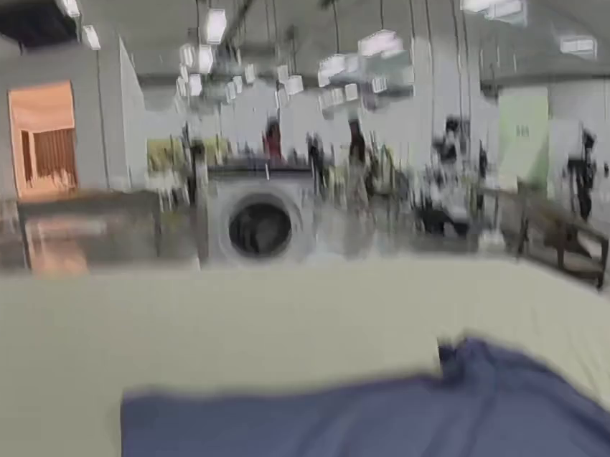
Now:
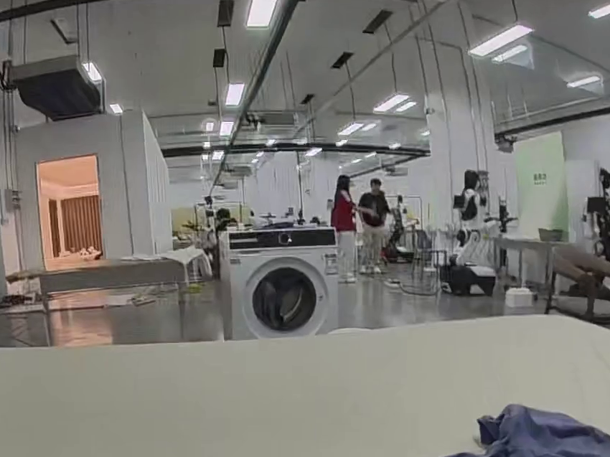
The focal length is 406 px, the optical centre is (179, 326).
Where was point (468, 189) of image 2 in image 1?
[449, 133]
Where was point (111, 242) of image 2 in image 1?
[85, 169]
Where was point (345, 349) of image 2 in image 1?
[320, 282]
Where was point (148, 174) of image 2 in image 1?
[124, 103]
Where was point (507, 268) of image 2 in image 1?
[482, 213]
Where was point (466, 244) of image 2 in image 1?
[444, 187]
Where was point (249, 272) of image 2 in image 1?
[226, 204]
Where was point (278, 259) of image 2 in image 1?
[255, 193]
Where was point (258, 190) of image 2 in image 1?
[235, 120]
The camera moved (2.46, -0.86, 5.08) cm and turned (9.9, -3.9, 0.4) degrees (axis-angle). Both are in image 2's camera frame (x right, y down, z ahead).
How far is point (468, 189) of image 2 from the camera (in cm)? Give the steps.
Match in image 1: (449, 133)
Lens distortion: too large to triangulate
Depth by eye ≈ 404.8 cm
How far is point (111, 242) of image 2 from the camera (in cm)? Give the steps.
Match in image 1: (85, 169)
Lens distortion: too large to triangulate
Depth by eye ≈ 695.4 cm
